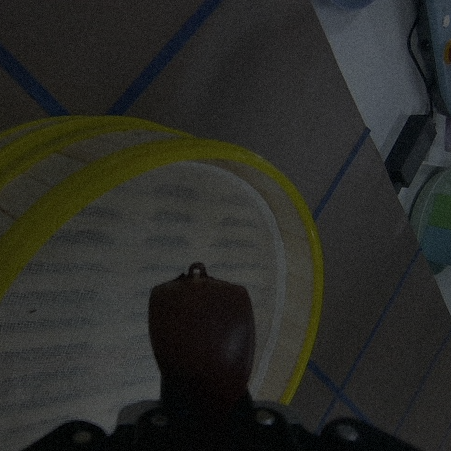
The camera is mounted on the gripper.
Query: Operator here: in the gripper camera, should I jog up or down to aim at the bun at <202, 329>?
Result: up
